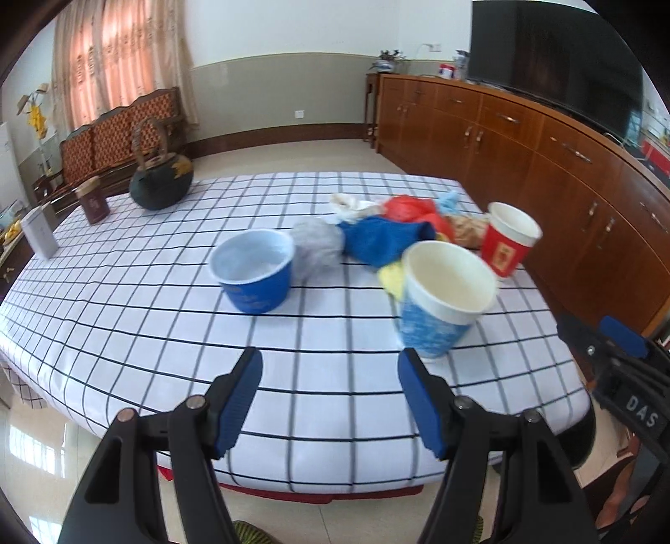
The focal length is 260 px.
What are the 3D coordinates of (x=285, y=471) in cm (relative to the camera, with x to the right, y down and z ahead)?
(-3.0, 13.4, 14.7)

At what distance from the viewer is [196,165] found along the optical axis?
1.98m

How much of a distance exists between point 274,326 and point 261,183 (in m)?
0.35

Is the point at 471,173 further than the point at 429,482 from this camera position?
Yes

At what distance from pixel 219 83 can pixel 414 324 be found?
2.67 metres

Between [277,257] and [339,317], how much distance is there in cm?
9.4

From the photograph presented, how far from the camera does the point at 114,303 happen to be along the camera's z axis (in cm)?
25.1

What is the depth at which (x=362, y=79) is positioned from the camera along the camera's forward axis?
1930mm

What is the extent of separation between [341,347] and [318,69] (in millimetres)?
2646

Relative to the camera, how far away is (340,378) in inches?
7.79

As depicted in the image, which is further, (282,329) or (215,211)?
(215,211)

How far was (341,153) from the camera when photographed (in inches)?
81.55

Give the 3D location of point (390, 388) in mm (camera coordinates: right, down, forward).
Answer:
(51, 83, 190)

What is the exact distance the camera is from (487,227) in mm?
260

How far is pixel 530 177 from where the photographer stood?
73.2cm

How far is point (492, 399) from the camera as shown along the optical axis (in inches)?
6.78

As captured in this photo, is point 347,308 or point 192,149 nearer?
point 347,308

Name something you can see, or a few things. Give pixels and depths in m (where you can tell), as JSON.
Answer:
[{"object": "squat blue cup", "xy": [256, 271]}, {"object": "checked table", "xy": [126, 335], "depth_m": 0.219}, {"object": "tall blue cup", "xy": [440, 301]}]
